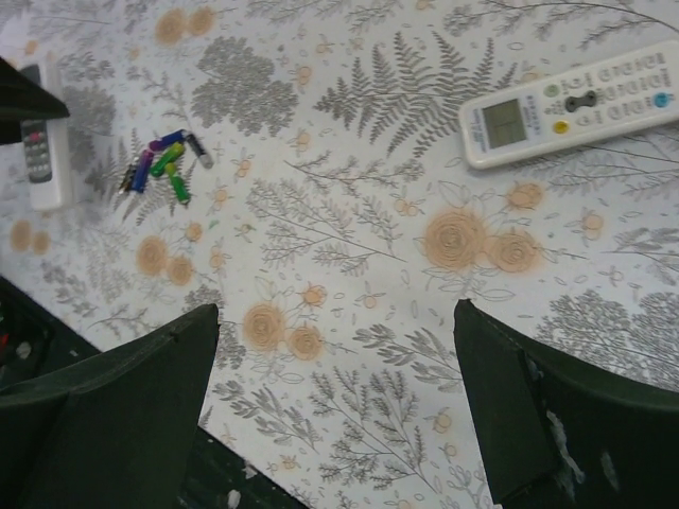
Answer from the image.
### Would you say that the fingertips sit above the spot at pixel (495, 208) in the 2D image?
no

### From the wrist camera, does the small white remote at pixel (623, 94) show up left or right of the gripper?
right

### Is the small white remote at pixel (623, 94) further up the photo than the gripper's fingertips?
yes

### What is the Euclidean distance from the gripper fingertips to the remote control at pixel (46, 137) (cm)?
36.9

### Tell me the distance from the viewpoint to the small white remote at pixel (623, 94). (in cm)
24.6

